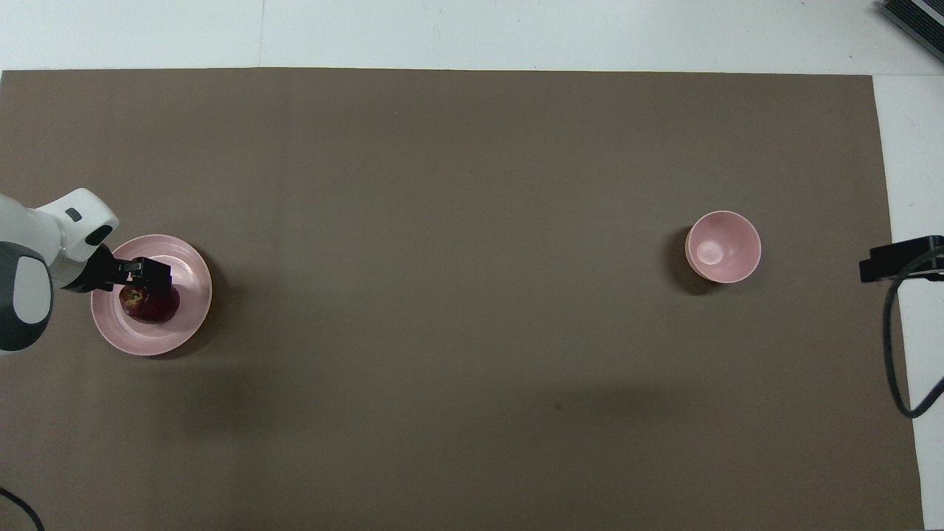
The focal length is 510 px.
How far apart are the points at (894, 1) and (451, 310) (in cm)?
100.2
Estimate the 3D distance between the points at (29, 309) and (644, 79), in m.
0.960
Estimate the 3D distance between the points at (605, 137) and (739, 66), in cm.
29.0
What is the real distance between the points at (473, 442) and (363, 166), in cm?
51.5
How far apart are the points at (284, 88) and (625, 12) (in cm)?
65.7
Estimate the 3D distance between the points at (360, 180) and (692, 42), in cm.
66.8
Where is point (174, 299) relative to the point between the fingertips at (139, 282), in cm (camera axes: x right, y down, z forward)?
4.4, 2.8, 2.0
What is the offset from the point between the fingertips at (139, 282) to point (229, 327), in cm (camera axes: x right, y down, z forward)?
11.9, 7.8, 5.2
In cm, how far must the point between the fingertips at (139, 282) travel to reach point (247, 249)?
16.7
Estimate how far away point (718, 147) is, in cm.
92.0
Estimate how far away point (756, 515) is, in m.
0.824
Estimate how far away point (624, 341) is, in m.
0.866
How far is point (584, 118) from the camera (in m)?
0.923
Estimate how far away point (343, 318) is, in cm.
86.3
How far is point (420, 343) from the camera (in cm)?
86.0
